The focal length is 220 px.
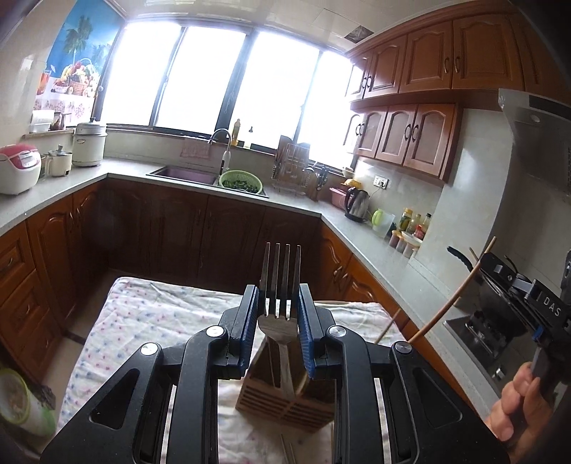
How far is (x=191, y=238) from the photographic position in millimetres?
1332

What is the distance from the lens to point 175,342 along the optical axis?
354 millimetres

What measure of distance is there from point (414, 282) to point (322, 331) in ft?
3.023

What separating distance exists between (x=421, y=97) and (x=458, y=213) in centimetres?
65.8

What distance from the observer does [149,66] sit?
1.339 m

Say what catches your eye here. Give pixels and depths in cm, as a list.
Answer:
- clothed table (150,314): 39.0 cm

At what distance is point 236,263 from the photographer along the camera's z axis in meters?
1.458

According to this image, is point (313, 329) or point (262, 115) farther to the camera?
point (262, 115)

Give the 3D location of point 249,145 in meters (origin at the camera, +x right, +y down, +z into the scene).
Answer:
(-0.207, -0.732, 1.701)

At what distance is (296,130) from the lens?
185.1 centimetres

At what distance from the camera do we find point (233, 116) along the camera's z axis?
1723 millimetres

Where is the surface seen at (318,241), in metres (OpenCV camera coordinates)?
(0.275, 0.047, 1.360)

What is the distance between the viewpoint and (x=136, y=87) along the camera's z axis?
1.406m

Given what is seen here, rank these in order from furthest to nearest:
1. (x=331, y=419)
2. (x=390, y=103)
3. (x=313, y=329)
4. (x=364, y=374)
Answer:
(x=390, y=103)
(x=331, y=419)
(x=313, y=329)
(x=364, y=374)

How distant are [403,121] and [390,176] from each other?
21.65 inches

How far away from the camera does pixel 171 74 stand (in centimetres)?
144.7

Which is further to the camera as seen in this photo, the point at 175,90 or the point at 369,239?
the point at 175,90

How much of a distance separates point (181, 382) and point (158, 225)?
55.06 inches
